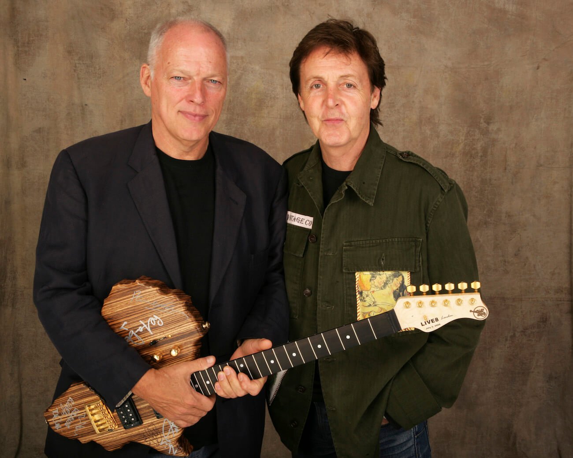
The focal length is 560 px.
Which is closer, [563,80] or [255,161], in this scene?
[255,161]

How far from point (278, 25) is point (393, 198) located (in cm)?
212

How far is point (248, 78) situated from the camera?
12.8 ft

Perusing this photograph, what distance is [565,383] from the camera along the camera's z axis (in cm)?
394

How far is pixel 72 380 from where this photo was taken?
2.17 metres

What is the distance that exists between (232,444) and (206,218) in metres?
0.90

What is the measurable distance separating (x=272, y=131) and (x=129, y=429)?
95.4 inches

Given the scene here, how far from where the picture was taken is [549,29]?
3.71 metres

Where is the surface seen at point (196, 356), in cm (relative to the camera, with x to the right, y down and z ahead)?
(-33, 47, 207)

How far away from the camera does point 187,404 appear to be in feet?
6.63

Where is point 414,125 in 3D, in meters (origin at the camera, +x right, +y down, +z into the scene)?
(0.90, -0.72, 3.94)

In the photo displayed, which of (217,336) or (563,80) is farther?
(563,80)

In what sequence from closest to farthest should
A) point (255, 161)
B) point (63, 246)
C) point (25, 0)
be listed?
point (63, 246) → point (255, 161) → point (25, 0)

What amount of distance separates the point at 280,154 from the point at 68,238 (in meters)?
2.17

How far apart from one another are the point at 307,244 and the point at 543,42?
249cm

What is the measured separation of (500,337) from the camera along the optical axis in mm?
4020

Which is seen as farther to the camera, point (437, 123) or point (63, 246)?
point (437, 123)

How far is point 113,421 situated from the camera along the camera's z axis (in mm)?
2084

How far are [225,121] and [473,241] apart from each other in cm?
191

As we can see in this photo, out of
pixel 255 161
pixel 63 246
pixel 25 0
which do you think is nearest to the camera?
pixel 63 246

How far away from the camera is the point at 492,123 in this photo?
3.85m

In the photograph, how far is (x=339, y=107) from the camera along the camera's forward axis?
2.21 m

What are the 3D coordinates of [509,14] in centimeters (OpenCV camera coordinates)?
(149, -143, 376)
